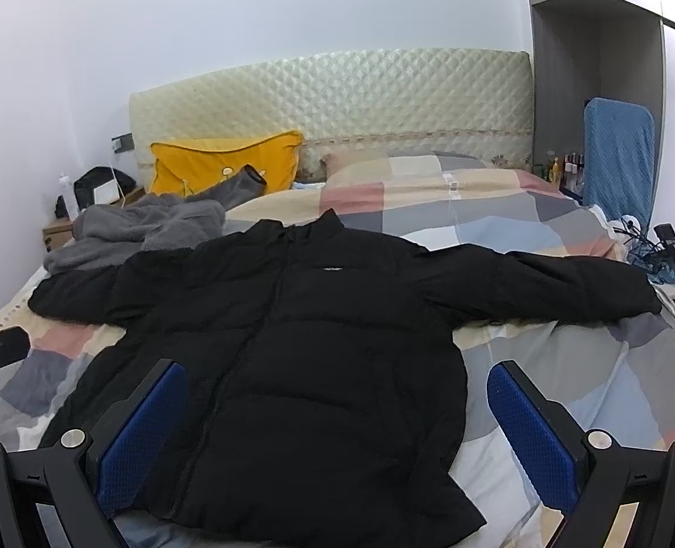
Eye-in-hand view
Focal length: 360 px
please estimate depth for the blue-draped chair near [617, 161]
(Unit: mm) 896 mm
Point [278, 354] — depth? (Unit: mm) 441 mm
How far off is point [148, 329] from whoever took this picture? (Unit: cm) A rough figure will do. 57 cm
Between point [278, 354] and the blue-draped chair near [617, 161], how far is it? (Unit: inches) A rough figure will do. 48 in
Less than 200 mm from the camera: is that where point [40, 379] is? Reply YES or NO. NO
